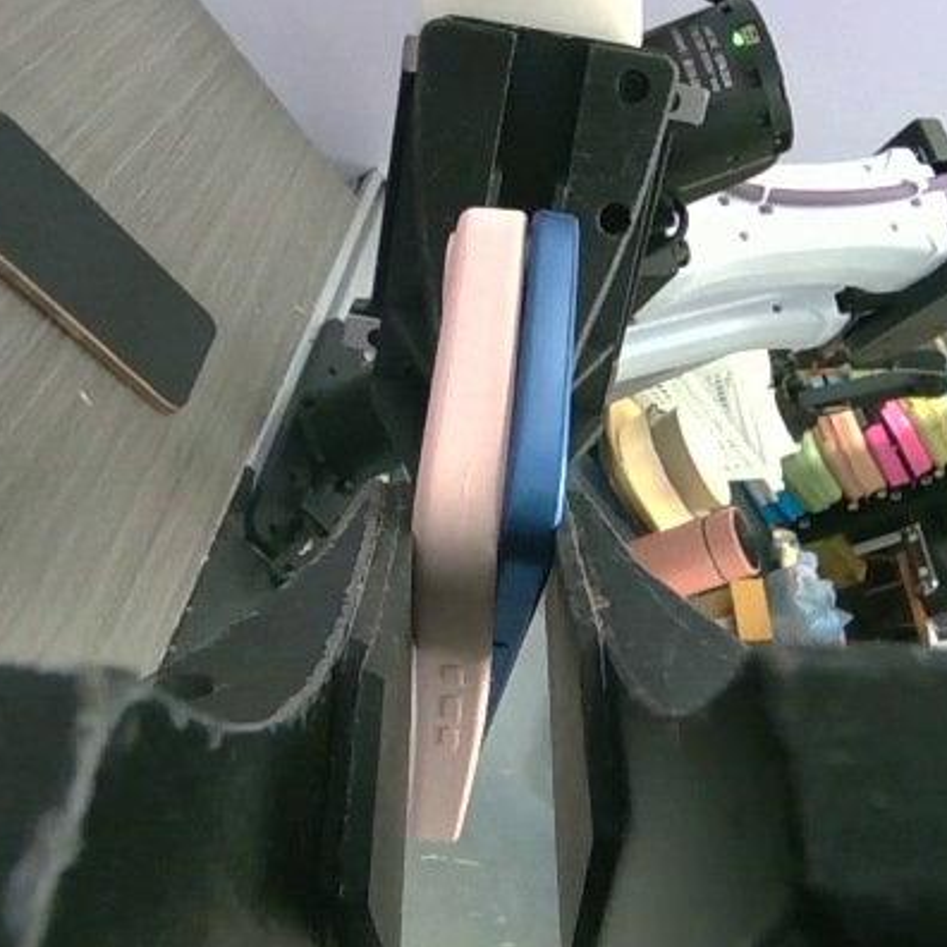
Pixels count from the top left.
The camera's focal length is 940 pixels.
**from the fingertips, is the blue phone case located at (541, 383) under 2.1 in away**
Yes.

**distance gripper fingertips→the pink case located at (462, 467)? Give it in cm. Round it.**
~2 cm.

